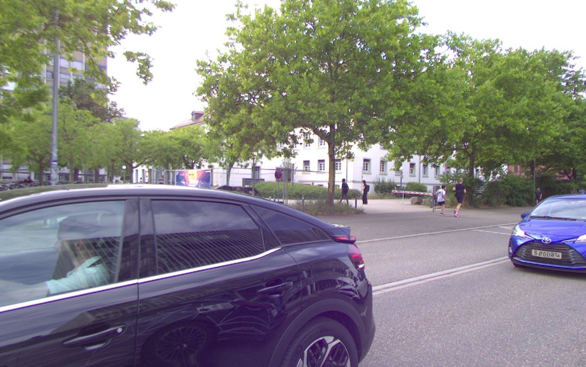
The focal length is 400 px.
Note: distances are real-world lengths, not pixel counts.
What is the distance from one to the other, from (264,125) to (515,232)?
933 cm

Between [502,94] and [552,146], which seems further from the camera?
[552,146]

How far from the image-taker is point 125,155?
95.2 feet

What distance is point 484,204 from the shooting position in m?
28.3

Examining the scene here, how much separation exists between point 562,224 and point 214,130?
51.2ft

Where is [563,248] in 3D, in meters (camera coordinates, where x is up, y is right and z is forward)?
(-1.12, 4.86, 7.14)

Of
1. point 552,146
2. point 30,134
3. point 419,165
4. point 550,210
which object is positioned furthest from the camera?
point 419,165

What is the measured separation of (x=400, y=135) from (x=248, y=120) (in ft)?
19.3

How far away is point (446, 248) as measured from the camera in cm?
1022

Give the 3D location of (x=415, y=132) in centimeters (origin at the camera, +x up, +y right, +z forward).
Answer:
(202, 497, 1627)

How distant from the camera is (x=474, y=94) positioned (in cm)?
2378

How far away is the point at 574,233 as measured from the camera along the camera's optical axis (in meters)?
7.15

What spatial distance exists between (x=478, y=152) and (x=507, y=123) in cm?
835

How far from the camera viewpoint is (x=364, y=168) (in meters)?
42.9

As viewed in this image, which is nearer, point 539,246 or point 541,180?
point 539,246

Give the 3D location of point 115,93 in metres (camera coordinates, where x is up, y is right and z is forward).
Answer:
(2.56, -5.26, 11.79)

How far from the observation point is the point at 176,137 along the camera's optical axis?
33308 millimetres

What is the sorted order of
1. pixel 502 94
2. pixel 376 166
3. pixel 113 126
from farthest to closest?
pixel 376 166 > pixel 113 126 > pixel 502 94

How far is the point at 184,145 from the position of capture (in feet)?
108

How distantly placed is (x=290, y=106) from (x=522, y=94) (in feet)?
66.5

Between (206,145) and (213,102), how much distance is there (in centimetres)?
1385

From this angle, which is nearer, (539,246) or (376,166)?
(539,246)

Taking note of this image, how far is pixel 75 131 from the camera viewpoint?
2555cm
